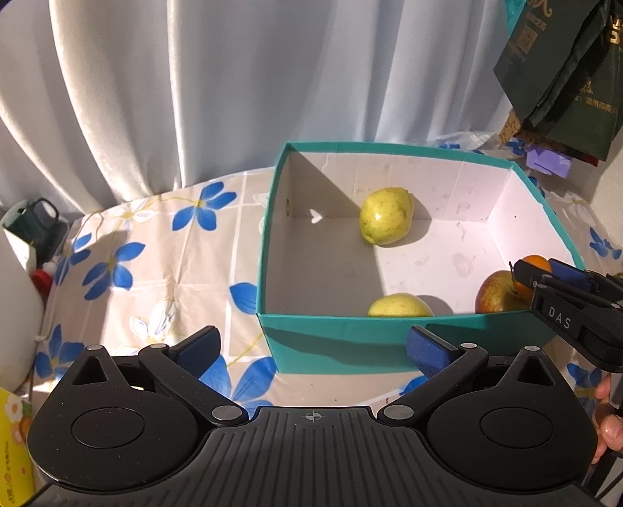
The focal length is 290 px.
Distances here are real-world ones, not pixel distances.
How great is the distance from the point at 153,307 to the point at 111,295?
0.073 m

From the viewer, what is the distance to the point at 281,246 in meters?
0.281

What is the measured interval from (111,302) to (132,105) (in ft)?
0.832

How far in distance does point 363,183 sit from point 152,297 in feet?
0.911

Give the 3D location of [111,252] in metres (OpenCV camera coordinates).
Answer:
(-0.279, -0.008, 0.338)

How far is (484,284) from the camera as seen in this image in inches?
9.85

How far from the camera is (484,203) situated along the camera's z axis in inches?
13.48

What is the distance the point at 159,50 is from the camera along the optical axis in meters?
0.253

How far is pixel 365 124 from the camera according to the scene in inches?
18.59

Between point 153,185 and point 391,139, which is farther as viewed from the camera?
point 391,139

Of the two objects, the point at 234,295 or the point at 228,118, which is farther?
the point at 228,118

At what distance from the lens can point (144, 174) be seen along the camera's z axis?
1.233 feet

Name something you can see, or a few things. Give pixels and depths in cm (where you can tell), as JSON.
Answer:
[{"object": "teal box", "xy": [342, 345], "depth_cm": 18.8}, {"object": "red-yellow apple", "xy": [496, 294], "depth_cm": 23.2}, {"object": "white container", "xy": [15, 307]}, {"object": "dark green mug", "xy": [36, 217]}, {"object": "yellow pear", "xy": [384, 220], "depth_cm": 30.2}]

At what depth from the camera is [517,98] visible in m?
0.311

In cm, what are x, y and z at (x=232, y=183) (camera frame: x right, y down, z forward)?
(-12.1, -11.4, 42.5)

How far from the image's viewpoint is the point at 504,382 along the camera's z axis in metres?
0.064

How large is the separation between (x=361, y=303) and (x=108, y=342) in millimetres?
281

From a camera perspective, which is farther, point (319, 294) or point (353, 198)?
point (353, 198)
